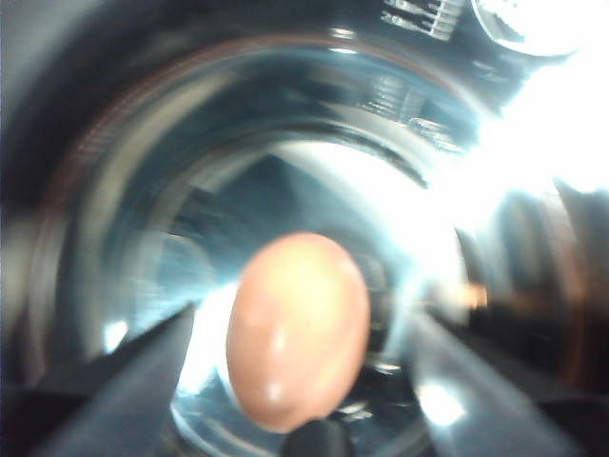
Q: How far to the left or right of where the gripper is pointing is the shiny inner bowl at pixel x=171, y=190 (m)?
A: 0.058 meters to the left
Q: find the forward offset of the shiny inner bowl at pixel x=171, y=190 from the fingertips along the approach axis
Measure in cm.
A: 5.6 centimeters
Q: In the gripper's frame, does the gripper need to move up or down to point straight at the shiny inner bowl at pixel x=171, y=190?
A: up
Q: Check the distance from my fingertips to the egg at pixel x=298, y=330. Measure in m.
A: 0.018 meters
